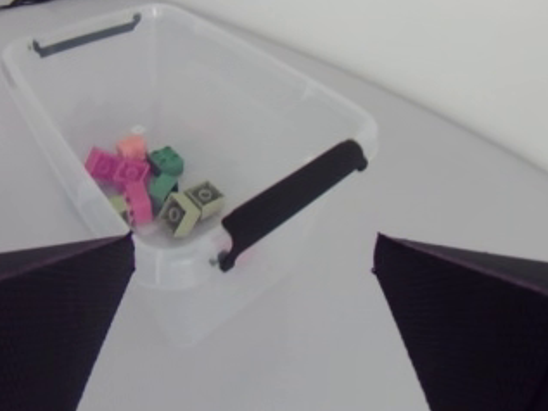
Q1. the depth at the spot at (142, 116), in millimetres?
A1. approx. 426 mm

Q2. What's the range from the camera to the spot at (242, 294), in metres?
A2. approx. 0.346 m

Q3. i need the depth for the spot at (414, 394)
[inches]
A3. approx. 12.1 in

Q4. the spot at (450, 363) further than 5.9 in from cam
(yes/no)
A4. no

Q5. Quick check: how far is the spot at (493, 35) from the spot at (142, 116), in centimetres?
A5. approx. 53.0 cm

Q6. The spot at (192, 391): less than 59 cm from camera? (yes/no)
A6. yes

